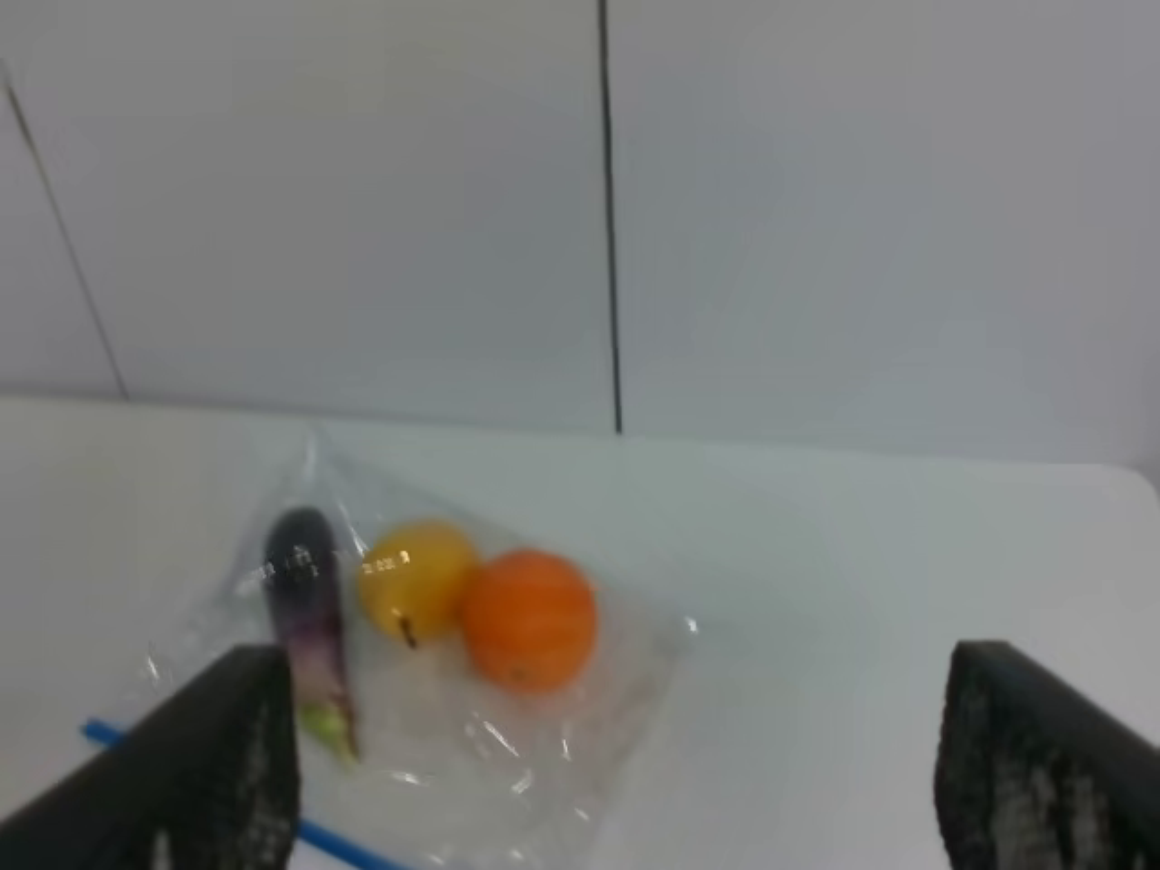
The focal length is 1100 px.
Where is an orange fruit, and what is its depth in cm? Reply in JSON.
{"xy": [530, 602], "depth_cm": 59.2}
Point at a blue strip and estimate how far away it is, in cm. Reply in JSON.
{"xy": [95, 729], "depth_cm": 62.0}
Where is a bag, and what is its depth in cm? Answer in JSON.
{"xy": [481, 680], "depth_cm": 63.6}
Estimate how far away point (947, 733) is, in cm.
11.4
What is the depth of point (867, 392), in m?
0.738
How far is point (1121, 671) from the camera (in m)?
0.625
